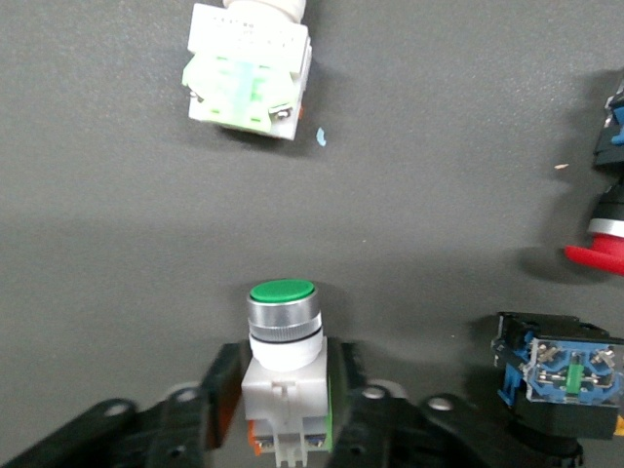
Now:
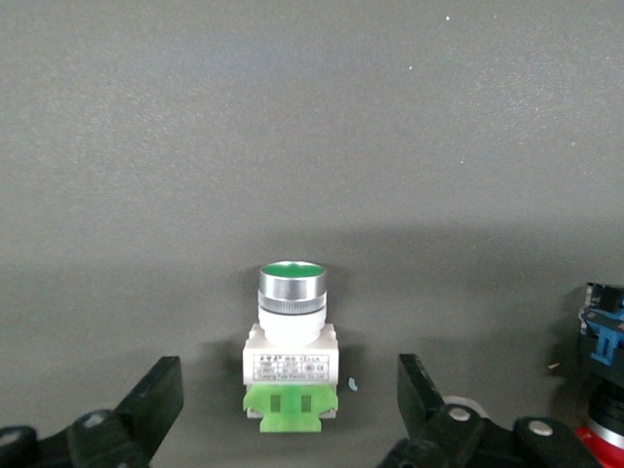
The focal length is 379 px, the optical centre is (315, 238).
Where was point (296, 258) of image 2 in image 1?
out of view
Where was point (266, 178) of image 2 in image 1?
out of view
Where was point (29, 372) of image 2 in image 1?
out of view
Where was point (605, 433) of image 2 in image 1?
[612, 225]
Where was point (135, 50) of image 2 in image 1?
out of view
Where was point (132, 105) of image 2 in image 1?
out of view
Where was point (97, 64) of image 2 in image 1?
out of view
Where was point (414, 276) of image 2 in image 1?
[421, 15]
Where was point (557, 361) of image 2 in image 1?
[570, 162]
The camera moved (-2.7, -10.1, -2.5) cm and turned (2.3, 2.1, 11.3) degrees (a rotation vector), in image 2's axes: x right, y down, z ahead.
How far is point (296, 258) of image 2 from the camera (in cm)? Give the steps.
Same point in image 1: out of view, so can't triangulate
Depth ~ 16.8 cm
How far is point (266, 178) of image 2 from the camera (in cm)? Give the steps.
Same point in image 1: out of view, so can't triangulate
Depth ~ 16.3 cm
